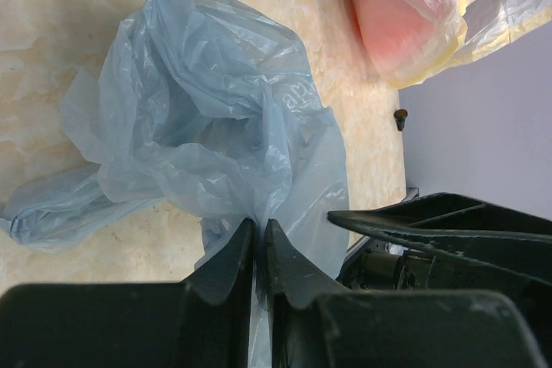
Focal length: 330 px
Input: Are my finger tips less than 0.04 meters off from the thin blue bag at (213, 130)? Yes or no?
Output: No
